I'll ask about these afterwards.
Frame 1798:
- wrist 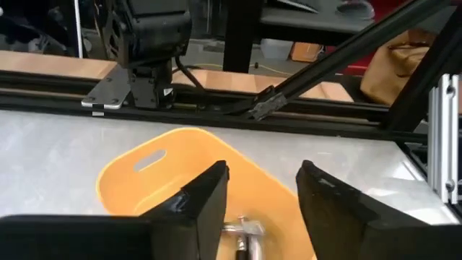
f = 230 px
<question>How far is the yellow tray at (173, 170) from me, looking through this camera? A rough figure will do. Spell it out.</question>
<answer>nine inches</answer>
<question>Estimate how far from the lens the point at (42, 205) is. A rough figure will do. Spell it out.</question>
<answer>eight inches</answer>
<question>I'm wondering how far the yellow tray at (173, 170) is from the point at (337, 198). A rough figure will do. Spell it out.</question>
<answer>seven inches</answer>
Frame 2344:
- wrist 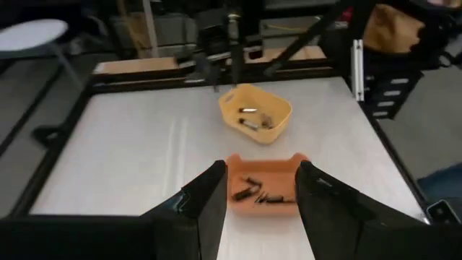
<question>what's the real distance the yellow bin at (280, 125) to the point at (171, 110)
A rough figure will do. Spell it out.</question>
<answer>twelve inches</answer>
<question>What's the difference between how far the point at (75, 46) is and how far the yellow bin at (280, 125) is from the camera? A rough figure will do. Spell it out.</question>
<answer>sixty-eight inches</answer>
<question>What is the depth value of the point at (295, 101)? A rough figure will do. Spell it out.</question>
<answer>twenty-four inches</answer>
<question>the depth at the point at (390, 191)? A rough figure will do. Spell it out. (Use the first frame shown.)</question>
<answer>eleven inches</answer>
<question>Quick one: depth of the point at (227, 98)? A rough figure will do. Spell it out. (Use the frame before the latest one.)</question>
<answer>fourteen inches</answer>
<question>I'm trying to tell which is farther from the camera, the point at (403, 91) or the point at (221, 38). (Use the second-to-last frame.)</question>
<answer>the point at (221, 38)</answer>
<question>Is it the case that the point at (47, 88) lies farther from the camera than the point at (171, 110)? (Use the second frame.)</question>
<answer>yes</answer>
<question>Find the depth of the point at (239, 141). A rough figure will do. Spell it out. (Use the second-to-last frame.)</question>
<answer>twelve inches</answer>
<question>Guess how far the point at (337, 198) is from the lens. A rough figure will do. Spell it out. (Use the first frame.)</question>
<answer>three inches</answer>
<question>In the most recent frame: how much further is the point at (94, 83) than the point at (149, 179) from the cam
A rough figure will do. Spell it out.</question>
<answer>eight inches</answer>
